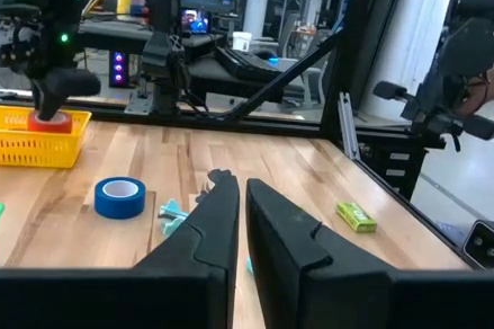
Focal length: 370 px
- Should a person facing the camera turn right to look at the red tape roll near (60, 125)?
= yes
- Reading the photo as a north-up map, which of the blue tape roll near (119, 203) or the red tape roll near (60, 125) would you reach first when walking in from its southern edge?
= the blue tape roll
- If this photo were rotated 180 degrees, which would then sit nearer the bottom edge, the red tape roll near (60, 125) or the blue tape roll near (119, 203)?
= the red tape roll
